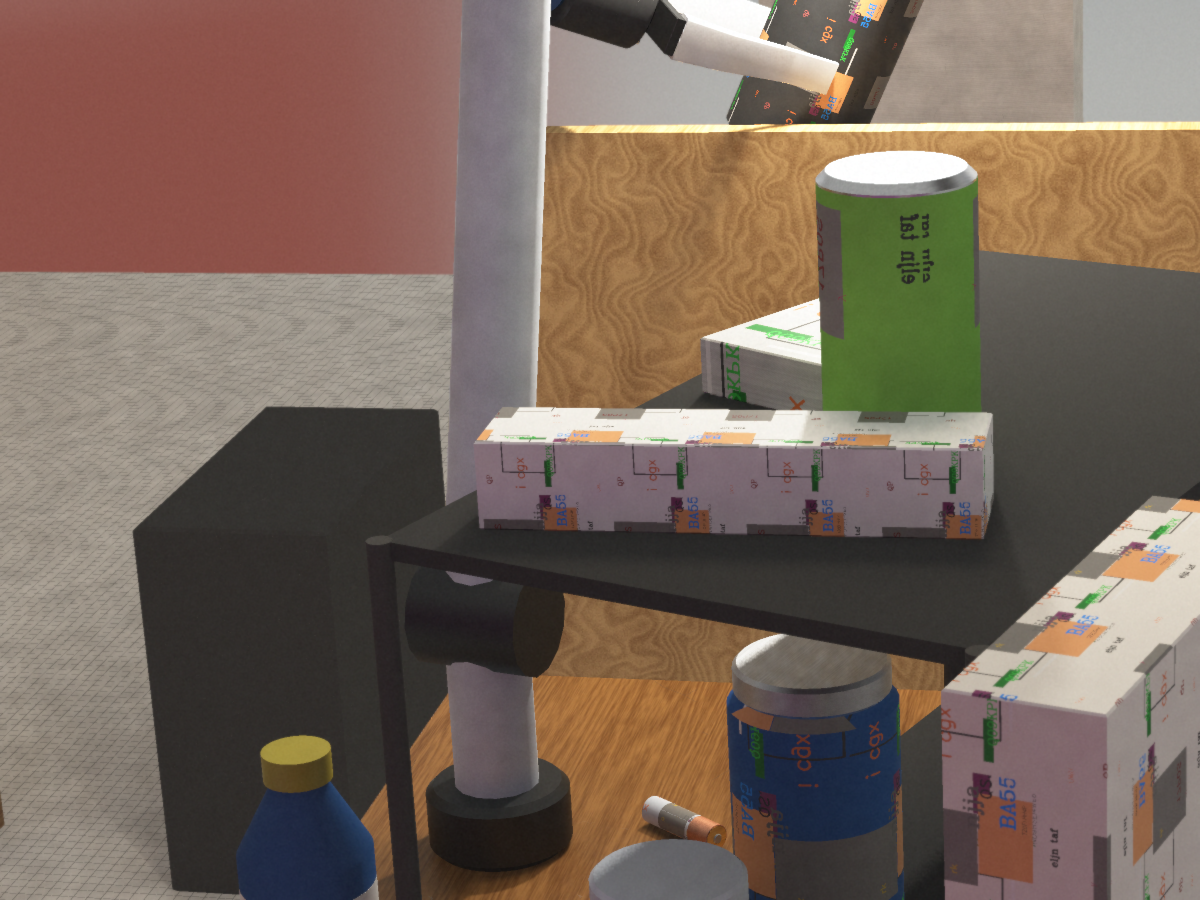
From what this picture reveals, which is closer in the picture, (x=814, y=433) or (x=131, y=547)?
(x=814, y=433)

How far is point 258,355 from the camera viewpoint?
220.14 inches

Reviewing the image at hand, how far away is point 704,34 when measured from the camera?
1.674 metres

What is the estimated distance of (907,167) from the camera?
119.2 cm

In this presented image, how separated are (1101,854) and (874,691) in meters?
0.409

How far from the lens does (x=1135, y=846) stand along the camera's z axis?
934 millimetres

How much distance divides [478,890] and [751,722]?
0.203 metres

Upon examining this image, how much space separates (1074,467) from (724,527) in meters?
0.158

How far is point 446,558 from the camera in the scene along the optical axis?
1.144m

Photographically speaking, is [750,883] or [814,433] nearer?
[814,433]

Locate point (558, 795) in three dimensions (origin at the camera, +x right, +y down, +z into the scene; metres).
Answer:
(-0.021, 0.174, 1.472)

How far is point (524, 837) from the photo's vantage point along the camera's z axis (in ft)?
4.790

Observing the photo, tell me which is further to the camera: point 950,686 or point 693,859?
point 693,859

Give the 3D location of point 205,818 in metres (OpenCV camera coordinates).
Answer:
(-0.459, 0.428, 3.399)

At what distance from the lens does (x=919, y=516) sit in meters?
1.126

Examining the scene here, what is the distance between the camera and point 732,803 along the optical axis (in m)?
1.356

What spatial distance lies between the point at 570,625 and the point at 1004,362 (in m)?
0.570
